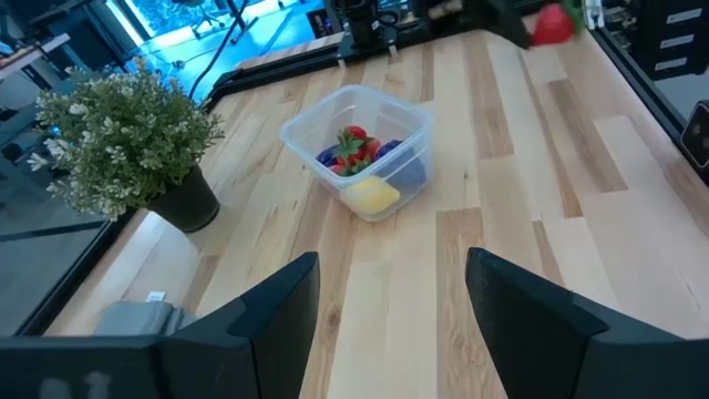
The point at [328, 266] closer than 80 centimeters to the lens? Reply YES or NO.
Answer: YES
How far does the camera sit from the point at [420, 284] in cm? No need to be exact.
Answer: roughly 33 centimeters
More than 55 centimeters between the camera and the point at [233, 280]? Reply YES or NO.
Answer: NO
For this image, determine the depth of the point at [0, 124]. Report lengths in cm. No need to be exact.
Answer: roughly 261 centimeters
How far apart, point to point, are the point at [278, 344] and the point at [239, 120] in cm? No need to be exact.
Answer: roughly 70 centimeters
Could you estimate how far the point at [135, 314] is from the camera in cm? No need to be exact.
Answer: roughly 39 centimeters
